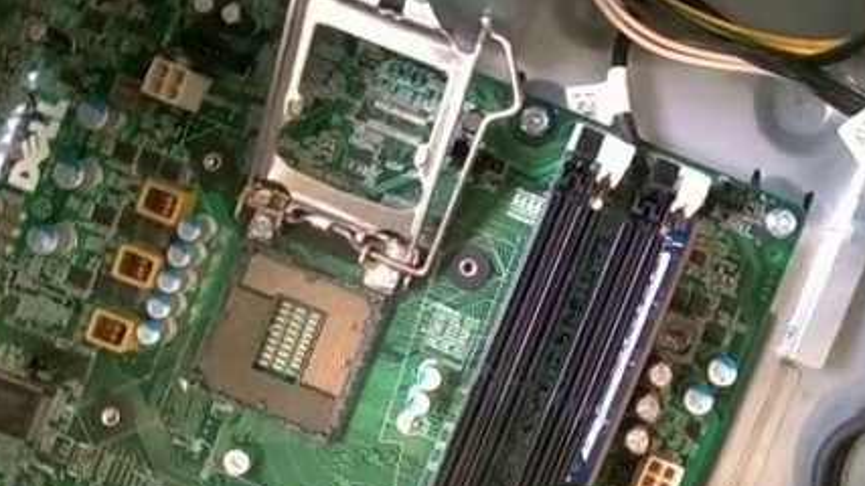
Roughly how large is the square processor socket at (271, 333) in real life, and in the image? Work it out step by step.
True size ≈ 4.0 cm
Edges: (221, 313), (357, 370)
Apparent size = sqrt((357 - 221)^2 + (370 - 313)^2) = 147 px
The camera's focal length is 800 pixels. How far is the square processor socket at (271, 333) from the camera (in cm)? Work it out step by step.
Distance from the camera = focal length * true size / apparent size = 800 * 4.0 / 147 = 21.8 cm
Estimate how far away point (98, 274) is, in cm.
21.5
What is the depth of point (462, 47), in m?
0.196
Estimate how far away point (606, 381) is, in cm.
21.1
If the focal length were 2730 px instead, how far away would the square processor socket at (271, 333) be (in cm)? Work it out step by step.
Distance from the camera = focal length * true size / apparent size = 2730 * 4.0 / 147 = 74.3 cm
